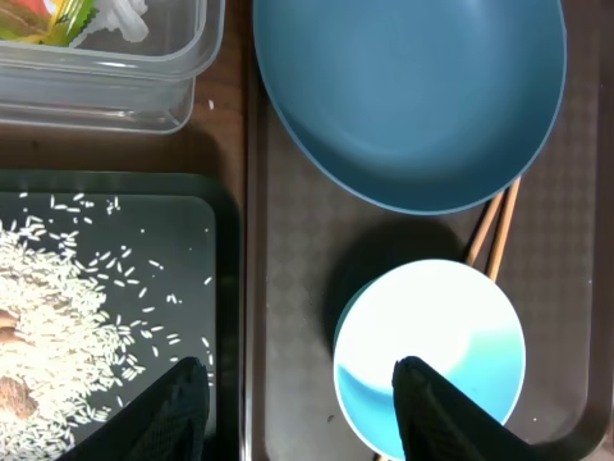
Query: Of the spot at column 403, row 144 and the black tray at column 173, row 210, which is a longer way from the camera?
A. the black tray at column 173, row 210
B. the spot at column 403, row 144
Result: B.
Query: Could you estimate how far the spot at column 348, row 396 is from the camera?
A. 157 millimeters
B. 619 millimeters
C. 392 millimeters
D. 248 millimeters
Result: D.
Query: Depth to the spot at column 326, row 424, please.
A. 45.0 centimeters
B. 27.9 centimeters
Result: B.
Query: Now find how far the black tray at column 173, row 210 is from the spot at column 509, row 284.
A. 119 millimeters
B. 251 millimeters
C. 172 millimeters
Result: B.
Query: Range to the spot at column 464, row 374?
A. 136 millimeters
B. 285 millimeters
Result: B.
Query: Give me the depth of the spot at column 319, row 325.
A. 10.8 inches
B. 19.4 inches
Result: A.
